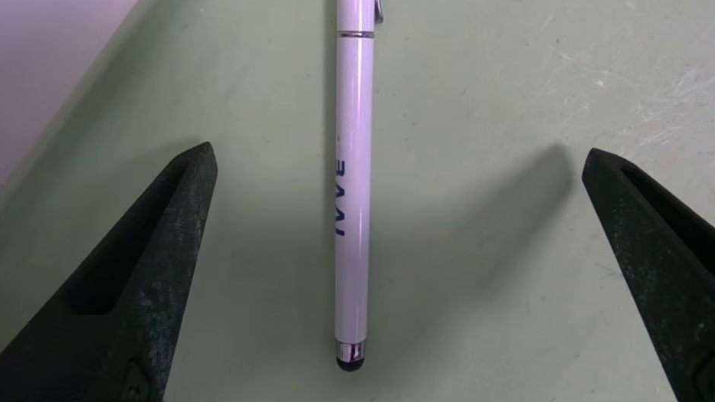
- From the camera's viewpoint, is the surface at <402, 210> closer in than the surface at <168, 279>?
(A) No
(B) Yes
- (A) No
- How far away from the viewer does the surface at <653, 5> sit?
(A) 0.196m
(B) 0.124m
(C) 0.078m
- (B) 0.124m
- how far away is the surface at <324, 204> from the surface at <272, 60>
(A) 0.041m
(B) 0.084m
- (A) 0.041m
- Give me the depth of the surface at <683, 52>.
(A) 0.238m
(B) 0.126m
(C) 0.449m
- (B) 0.126m
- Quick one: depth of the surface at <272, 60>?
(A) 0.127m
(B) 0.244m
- (A) 0.127m
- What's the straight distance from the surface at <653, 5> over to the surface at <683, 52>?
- 0.015m
